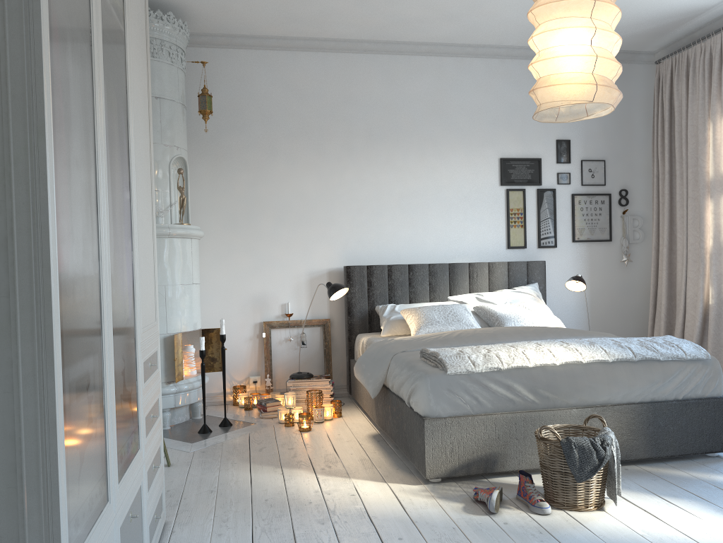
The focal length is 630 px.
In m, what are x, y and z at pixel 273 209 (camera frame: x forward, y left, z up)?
(4.93, 0.69, 0.58)

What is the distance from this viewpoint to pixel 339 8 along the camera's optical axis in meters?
4.32

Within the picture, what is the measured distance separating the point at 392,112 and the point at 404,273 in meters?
1.31

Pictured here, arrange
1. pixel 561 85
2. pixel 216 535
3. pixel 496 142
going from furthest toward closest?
pixel 496 142 > pixel 216 535 > pixel 561 85

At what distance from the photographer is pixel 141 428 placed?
2074mm

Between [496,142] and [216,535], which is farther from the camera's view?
[496,142]

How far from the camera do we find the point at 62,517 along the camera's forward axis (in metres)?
1.18

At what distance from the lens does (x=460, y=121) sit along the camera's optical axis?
17.0 ft

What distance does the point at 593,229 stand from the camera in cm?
542

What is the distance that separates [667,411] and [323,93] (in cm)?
338

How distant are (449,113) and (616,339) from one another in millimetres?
2584

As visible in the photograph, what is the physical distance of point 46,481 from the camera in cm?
116

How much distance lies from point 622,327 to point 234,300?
3346 millimetres

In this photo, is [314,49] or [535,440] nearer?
[535,440]

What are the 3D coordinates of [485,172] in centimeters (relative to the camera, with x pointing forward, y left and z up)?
(524, -104, 93)

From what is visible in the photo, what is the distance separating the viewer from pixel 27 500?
115cm

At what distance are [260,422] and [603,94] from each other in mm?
2996

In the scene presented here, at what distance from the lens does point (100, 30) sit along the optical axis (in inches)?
64.6

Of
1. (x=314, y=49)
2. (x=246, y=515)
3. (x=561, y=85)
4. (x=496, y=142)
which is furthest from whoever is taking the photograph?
(x=496, y=142)

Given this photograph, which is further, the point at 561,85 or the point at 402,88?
the point at 402,88

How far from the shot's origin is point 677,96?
4941mm

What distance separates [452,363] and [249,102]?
2.92m

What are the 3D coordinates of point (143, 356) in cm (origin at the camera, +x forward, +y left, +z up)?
(216, 75, -25)
